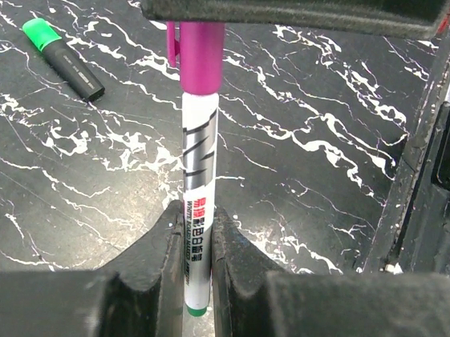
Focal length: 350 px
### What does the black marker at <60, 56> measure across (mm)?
27

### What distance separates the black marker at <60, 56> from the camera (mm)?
358

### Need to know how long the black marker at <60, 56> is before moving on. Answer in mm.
111

